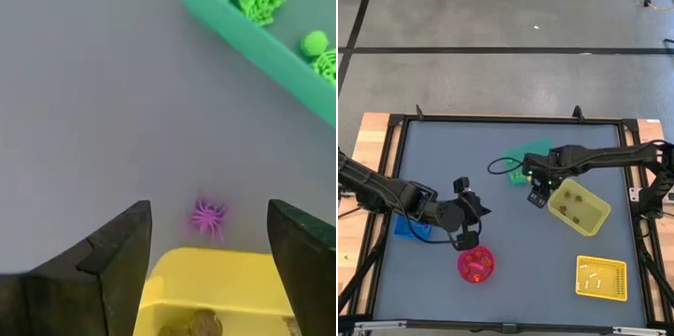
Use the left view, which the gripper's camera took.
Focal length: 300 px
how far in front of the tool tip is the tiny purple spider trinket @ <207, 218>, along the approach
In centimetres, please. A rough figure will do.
Roughly 7 cm.
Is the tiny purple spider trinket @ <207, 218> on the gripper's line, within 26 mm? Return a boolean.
False
